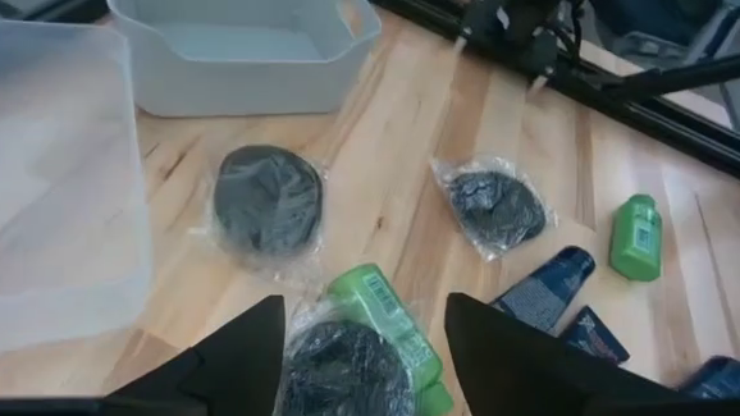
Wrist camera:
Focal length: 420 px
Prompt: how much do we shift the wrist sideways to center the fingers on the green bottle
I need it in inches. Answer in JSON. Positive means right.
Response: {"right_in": 0.8}

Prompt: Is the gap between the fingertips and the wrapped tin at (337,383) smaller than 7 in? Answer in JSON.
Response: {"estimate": true}

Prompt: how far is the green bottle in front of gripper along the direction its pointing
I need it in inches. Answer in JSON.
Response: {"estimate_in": 4.5}

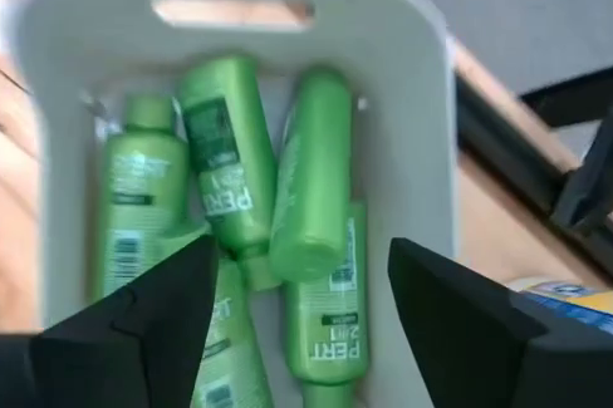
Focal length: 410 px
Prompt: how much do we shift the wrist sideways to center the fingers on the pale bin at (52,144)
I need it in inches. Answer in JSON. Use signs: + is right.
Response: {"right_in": -3.4}

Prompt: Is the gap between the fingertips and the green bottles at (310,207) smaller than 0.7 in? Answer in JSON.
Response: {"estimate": false}

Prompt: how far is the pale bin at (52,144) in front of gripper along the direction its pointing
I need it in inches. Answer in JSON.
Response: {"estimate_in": 1.8}

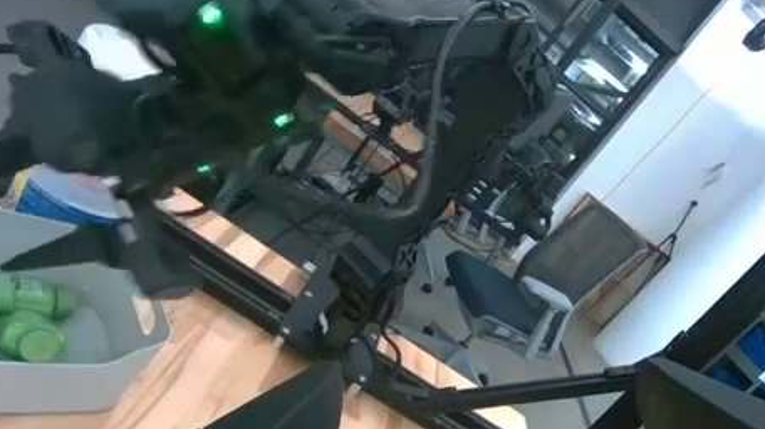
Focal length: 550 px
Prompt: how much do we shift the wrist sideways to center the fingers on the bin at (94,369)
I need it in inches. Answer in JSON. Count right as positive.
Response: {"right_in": -10.5}

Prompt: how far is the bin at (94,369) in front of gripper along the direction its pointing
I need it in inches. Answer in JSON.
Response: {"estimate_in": 9.7}

